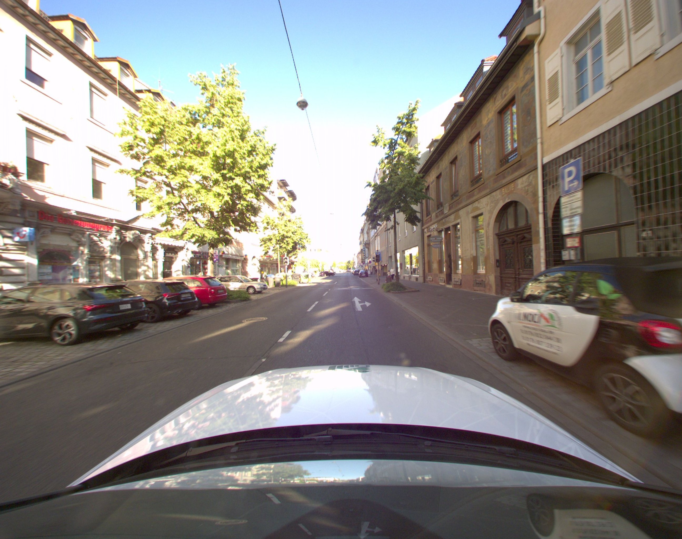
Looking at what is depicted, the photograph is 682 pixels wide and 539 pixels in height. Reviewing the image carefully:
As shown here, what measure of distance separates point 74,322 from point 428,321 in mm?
8836

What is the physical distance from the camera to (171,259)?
19.4 metres

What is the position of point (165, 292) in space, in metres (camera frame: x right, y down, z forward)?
(-6.17, 0.84, 8.74)

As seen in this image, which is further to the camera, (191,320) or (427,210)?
(427,210)

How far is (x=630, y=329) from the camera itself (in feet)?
7.28

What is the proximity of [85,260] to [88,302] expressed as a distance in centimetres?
932

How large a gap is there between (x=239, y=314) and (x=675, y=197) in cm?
1198

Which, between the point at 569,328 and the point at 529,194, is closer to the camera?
the point at 569,328

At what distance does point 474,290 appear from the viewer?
1311cm

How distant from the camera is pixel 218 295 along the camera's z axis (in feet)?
38.5

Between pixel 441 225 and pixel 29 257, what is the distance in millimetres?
20486

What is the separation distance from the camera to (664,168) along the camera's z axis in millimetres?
5146

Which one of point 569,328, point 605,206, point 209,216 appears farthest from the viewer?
point 209,216

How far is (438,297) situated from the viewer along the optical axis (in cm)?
1196

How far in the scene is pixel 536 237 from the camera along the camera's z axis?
343 inches

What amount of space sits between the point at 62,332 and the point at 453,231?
16785 millimetres

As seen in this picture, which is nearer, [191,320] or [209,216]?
[191,320]

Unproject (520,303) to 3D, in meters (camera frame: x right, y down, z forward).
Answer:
(2.55, 0.51, 3.72)

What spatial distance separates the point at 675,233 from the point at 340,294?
42.2 feet

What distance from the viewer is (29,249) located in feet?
33.2

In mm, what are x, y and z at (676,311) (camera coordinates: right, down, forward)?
(2781, 361, 2143)

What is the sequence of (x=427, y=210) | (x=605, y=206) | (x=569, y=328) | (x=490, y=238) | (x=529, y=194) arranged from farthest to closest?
(x=427, y=210) > (x=490, y=238) > (x=529, y=194) > (x=605, y=206) > (x=569, y=328)

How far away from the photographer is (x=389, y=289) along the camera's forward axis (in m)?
16.1
